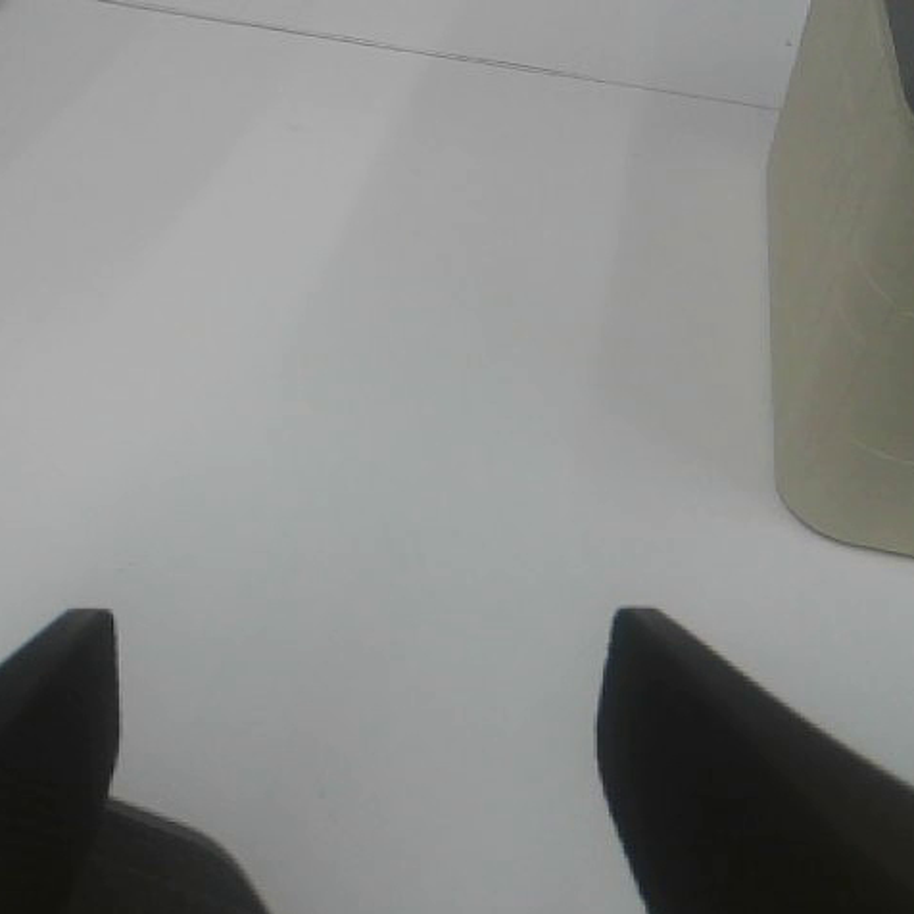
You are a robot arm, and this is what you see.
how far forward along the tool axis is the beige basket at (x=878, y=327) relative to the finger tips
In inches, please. 9.1 inches.
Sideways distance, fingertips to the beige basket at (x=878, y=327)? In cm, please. Right: 19.1 centimeters.
